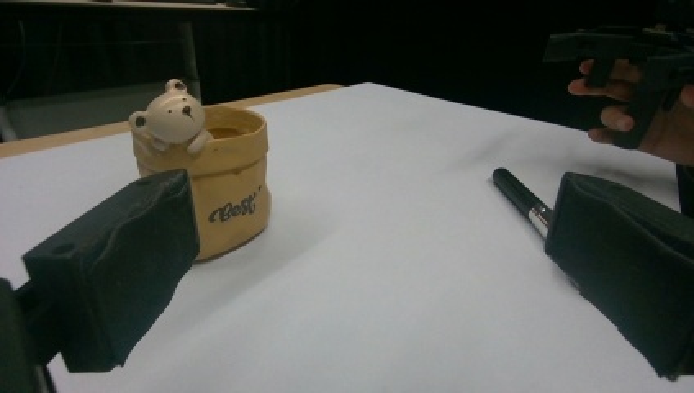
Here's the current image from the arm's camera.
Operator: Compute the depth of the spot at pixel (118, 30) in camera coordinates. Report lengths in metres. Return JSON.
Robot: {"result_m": 1.51}
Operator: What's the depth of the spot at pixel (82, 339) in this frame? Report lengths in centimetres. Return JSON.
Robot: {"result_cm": 6}
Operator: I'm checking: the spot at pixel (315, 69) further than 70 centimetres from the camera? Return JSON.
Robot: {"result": true}
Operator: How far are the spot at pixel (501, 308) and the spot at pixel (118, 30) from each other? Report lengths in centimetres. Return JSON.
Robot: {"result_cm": 186}
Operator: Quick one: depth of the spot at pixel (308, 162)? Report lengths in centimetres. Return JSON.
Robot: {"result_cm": 37}
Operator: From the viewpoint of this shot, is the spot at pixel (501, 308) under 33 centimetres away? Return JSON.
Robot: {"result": true}
